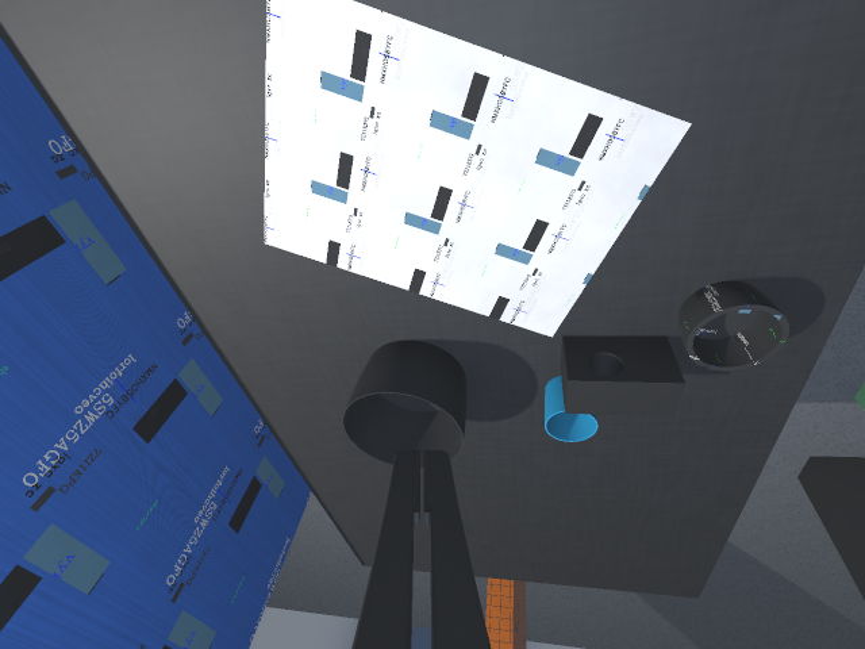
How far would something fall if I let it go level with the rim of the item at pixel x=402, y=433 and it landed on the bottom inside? approx. 76 mm
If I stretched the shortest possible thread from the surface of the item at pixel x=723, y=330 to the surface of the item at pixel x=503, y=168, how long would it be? approx. 84 mm
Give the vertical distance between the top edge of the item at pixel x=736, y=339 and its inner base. approx. 34 mm
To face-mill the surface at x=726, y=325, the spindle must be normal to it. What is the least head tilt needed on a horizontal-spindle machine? approx. 90°
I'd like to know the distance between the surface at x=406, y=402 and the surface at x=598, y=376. approx. 238 mm
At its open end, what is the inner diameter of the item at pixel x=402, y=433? approx. 125 mm
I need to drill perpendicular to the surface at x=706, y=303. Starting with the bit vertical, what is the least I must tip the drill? approx. 87°
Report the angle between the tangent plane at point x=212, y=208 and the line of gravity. approx. 90°
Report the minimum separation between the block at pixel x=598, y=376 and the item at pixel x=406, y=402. approx. 99 mm
